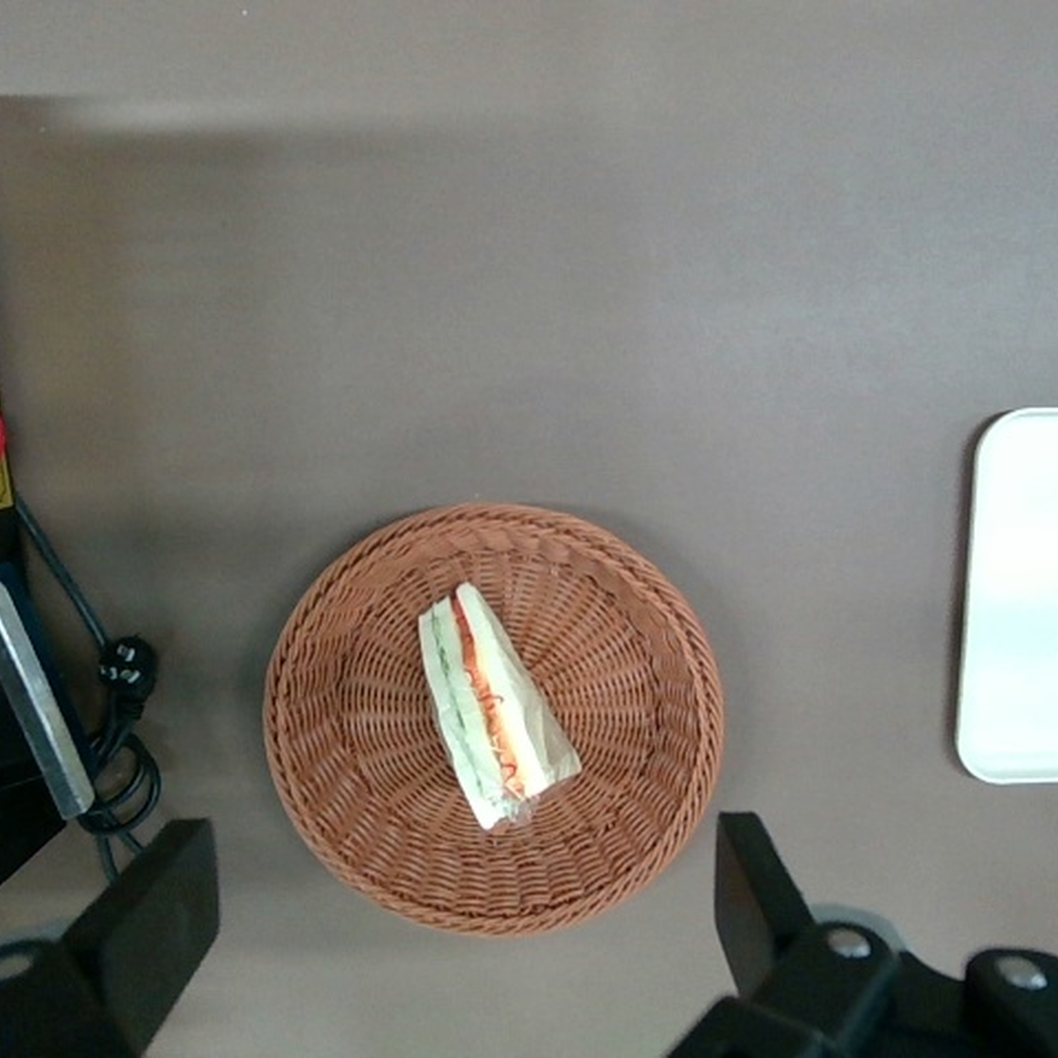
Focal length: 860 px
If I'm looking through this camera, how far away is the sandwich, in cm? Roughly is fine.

50 cm

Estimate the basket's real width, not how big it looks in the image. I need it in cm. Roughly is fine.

29 cm

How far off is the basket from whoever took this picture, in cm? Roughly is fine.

59 cm

